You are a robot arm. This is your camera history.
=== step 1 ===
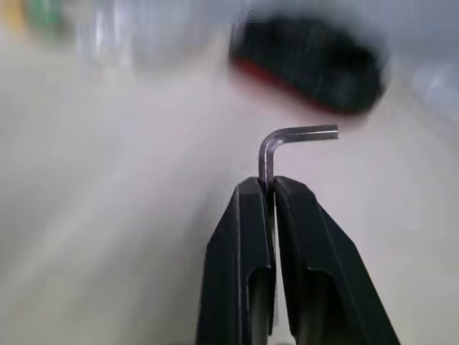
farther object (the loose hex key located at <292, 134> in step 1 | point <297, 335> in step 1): The loose hex key located at <292, 134> in step 1
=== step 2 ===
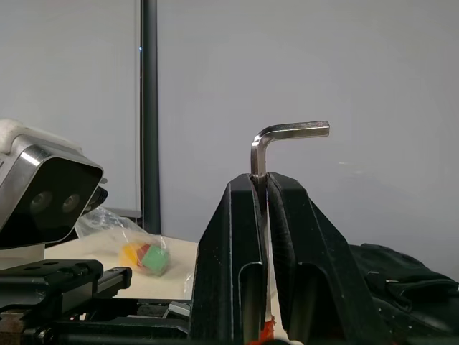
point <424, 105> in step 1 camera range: 377 millimeters
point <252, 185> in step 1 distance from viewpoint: 85 millimeters
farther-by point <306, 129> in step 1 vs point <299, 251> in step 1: 33 millimeters
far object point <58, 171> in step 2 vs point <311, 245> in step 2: Point <58, 171> in step 2
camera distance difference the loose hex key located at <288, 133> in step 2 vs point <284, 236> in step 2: 29 millimeters
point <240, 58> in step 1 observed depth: 367 millimeters
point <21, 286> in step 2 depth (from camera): 96 millimeters
